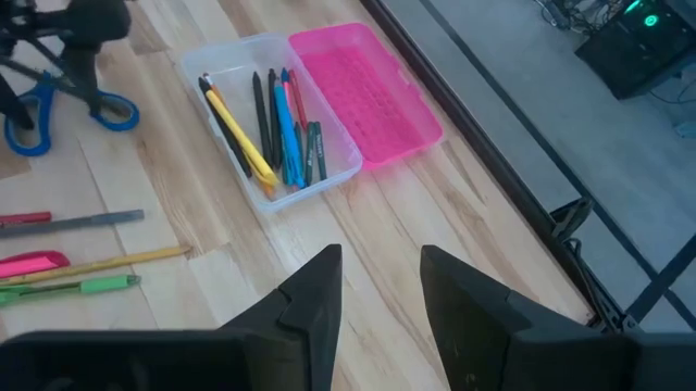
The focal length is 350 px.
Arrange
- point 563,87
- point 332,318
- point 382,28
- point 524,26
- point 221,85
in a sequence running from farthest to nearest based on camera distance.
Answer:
point 524,26 > point 563,87 > point 382,28 > point 221,85 > point 332,318

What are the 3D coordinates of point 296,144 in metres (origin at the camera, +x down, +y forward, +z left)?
(-0.061, 0.408, 0.060)

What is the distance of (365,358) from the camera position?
0.350 m

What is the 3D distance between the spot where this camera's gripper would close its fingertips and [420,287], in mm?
310

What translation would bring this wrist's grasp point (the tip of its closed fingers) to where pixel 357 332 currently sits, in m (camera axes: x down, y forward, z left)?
(0.118, 0.249, 0.001)

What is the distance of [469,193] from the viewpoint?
47.8 cm

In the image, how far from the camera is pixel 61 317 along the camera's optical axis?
0.293m

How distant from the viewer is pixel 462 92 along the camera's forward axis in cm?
187.0

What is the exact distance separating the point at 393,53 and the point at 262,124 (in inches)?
10.13

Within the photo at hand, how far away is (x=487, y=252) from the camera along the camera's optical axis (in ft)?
1.463

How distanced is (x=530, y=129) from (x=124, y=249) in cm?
198.8

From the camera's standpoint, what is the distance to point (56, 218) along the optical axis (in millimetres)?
324

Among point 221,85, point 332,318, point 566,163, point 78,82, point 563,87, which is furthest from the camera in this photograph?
point 563,87

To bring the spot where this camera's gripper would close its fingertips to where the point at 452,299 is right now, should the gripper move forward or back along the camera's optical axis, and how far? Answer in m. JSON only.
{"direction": "back", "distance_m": 0.028}

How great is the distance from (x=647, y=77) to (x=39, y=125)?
107.78 inches

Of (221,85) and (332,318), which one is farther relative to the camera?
(221,85)

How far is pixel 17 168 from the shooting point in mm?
332

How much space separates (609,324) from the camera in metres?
0.430

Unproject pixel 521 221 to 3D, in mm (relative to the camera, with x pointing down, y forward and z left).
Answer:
(32, 484, -237)

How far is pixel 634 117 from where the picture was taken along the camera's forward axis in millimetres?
2200

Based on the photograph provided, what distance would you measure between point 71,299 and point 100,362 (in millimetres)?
346

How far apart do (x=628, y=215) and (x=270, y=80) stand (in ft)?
6.730

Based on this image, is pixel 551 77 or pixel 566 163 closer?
pixel 566 163

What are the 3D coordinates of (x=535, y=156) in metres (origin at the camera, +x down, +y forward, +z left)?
(-0.209, 1.798, -0.954)

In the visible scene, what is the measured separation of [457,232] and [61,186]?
43.0 cm

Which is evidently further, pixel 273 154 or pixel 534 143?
pixel 534 143

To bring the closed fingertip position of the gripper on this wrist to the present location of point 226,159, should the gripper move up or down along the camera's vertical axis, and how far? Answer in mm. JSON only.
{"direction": "up", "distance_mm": 62}
